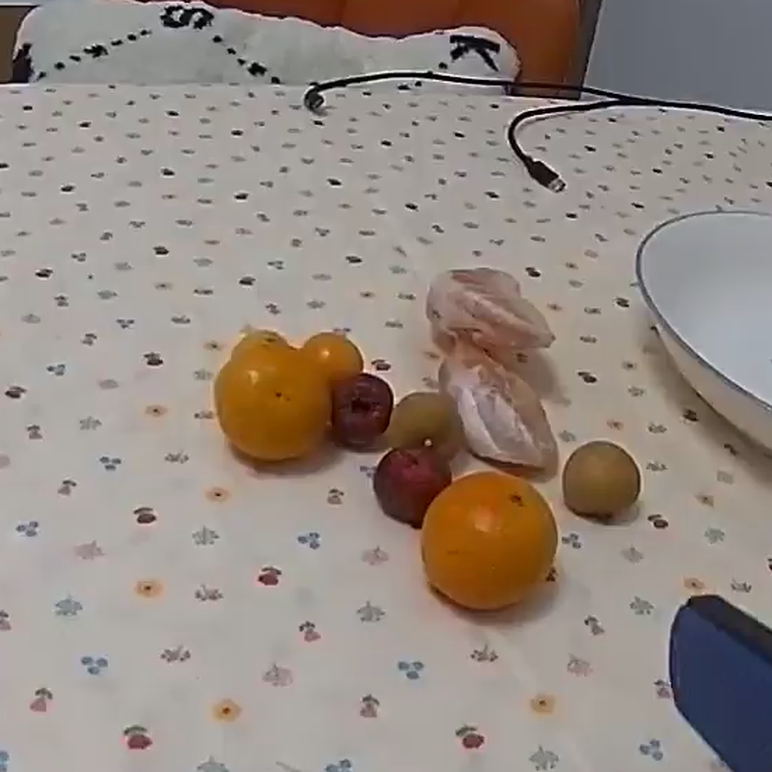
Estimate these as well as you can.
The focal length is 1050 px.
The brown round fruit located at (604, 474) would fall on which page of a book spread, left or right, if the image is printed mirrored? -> left
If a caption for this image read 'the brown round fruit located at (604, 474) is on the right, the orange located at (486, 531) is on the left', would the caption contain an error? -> no
